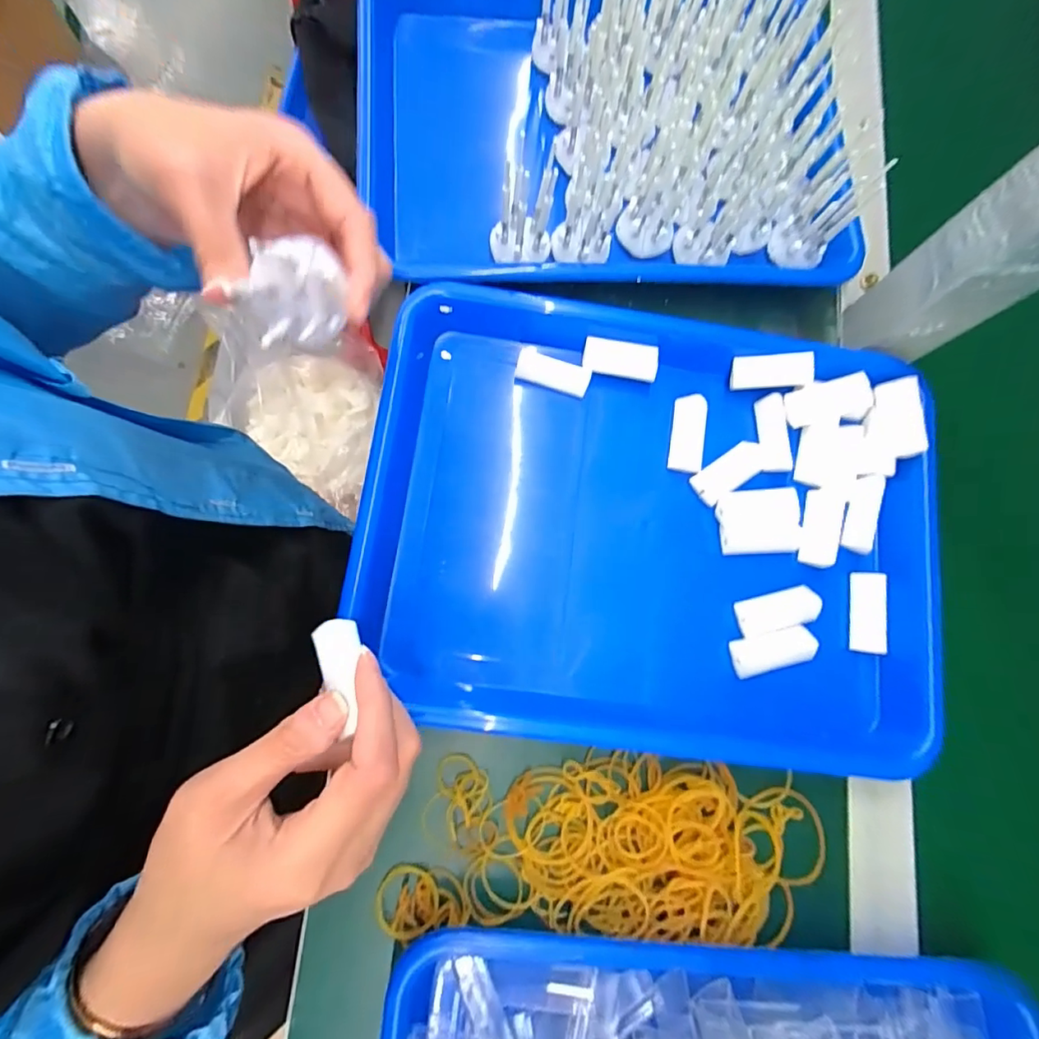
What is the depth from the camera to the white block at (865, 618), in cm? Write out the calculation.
Edges: (868, 572), (867, 653)
Real size parallel to the image plane ≈ 4.9 cm
Size in pixels = √((868 − 867)² + (653 − 572)²) = 81 px
Focal length ≈ 510 px
Distance = focal length × real size ÷ size in pixels = 510 × 4.9 ÷ 81 = 30.9 cm
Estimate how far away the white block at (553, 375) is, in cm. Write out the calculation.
Edges: (517, 361), (589, 383)
Real size parallel to the image plane ≈ 4.8 cm
Size in pixels = √((589 − 517)² + (383 − 361)²) = 75 px
Distance = focal length × real size ÷ size in pixels = 510 × 4.8 ÷ 75 = 32.6 cm
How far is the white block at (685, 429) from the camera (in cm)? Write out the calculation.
Edges: (692, 394), (683, 473)
Real size parallel to the image plane ≈ 4.9 cm
Size in pixels = √((692 − 683)² + (473 − 394)²) = 80 px
Distance = focal length × real size ÷ size in pixels = 510 × 4.9 ÷ 80 = 31.2 cm
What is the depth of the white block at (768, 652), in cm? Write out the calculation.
Edges: (731, 663), (817, 639)
Real size parallel to the image plane ≈ 5.2 cm
Size in pixels = √((817 − 731)² + (663 − 639)²) = 89 px
Distance = focal length × real size ÷ size in pixels = 510 × 5.2 ÷ 89 = 29.8 cm
